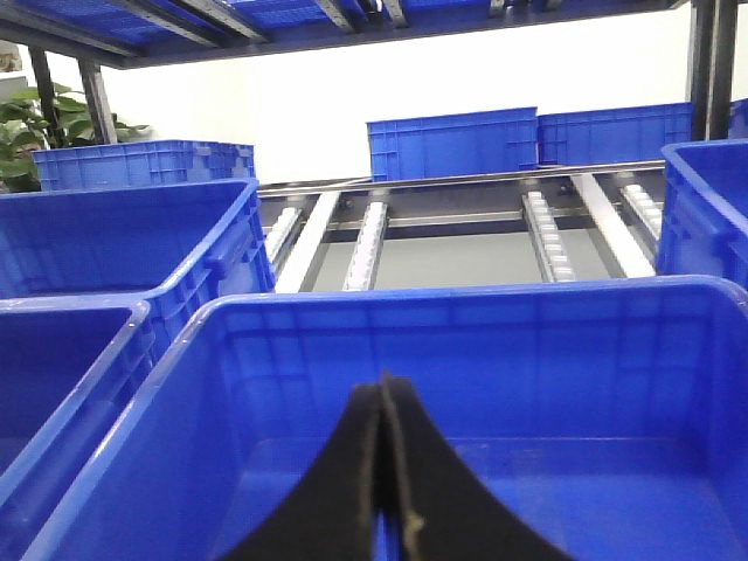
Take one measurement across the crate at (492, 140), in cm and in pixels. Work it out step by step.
True size ~ 37.7 cm
Opposite edges: (371, 152), (535, 138)
Size in pixels = sqrt((535 - 371)**2 + (152 - 138)**2) = 165 px
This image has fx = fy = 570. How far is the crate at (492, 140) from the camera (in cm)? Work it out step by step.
Distance = focal length * true size / size in pixels = 570 * 37.7 / 165 = 130.2 cm
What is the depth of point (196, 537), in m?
0.430
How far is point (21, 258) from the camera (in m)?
0.860
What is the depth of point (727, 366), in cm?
41.5
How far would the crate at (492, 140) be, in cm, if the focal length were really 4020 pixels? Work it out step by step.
Distance = focal length * true size / size in pixels = 4020 * 37.7 / 165 = 918.5 cm
